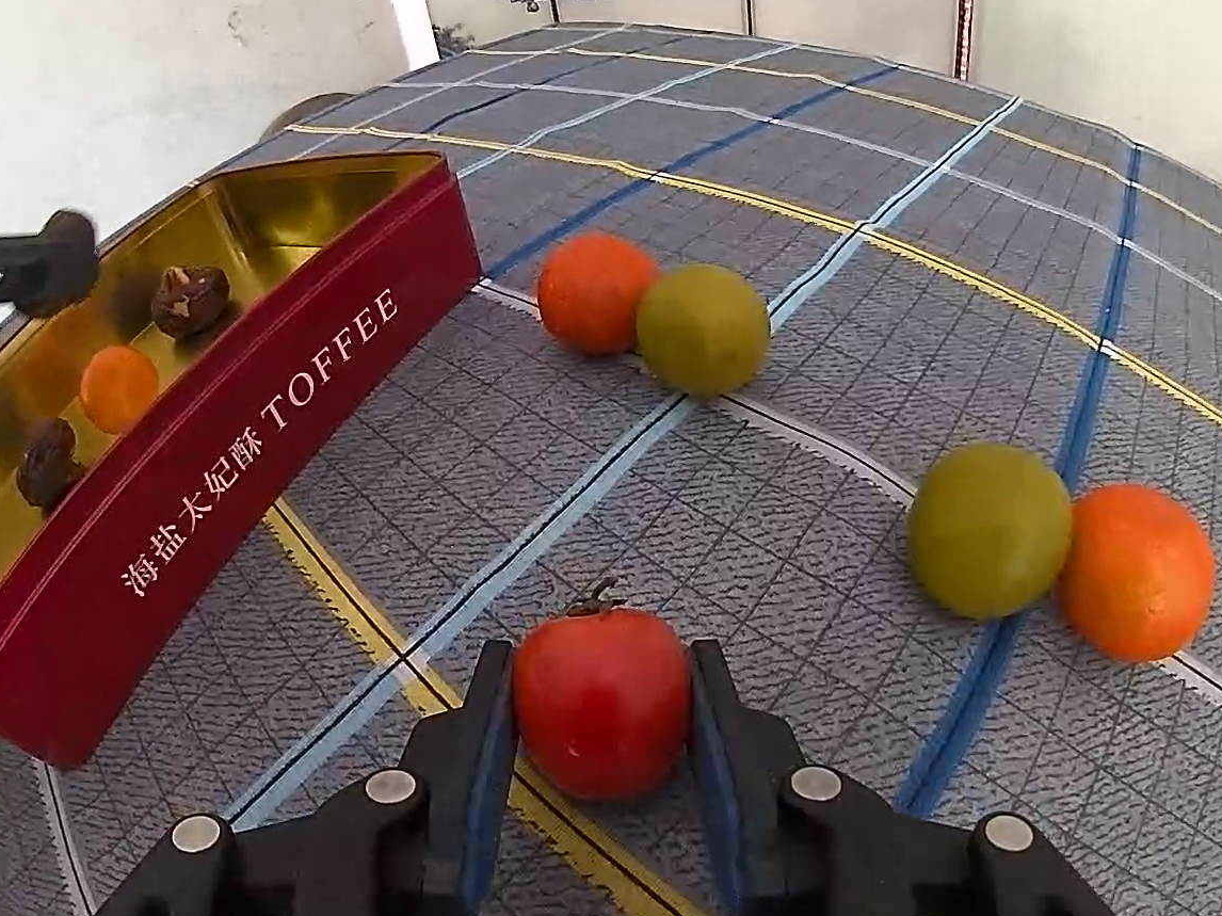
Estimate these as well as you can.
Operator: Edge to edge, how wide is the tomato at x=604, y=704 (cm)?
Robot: 3.2
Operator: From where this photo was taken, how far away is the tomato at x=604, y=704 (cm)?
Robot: 9.8
